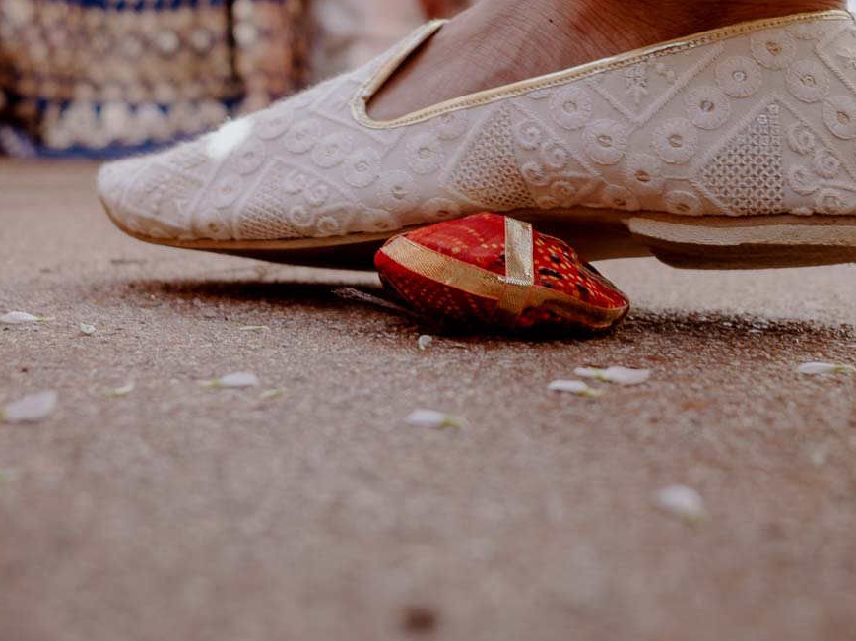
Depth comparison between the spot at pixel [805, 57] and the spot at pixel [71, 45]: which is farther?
spot at pixel [71, 45]
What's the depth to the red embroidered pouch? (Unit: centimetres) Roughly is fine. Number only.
51
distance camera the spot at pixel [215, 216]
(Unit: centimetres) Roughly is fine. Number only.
57
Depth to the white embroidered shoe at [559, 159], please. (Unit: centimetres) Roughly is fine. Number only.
54
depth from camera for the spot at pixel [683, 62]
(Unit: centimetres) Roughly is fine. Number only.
54
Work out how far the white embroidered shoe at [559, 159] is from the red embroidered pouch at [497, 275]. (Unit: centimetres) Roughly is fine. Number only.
6
